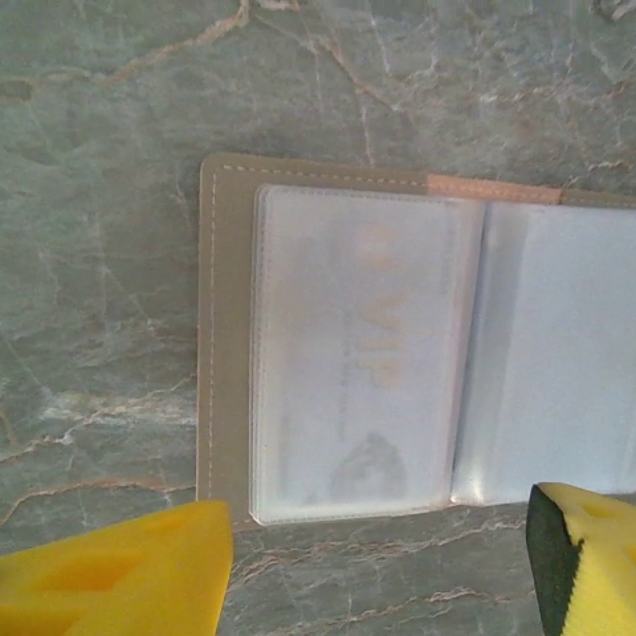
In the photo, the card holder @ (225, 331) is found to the left of the gripper.
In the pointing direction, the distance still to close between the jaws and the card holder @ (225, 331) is 5.7 cm.
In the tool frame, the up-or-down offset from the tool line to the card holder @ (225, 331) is 0.7 cm up.
